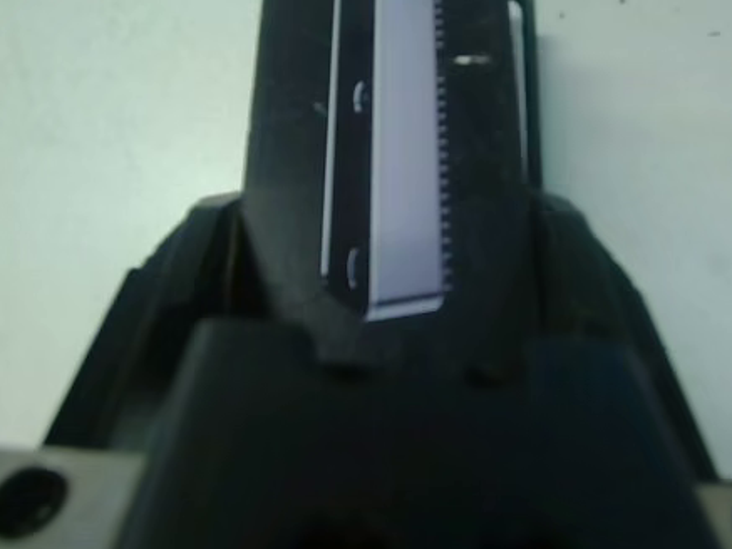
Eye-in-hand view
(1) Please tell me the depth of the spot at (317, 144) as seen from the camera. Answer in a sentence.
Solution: The range from the camera to the spot at (317, 144) is 0.098 m.
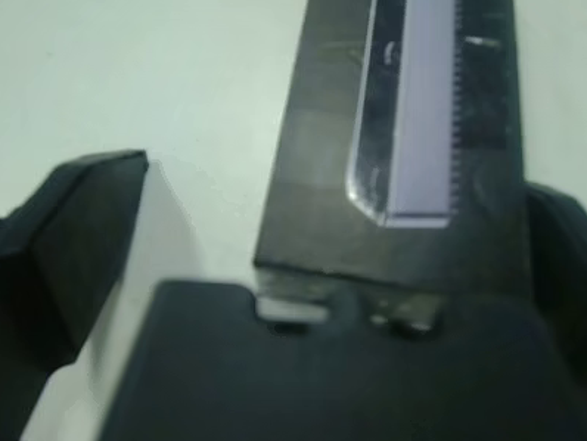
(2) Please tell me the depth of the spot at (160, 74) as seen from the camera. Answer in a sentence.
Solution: The range from the camera to the spot at (160, 74) is 0.140 m.
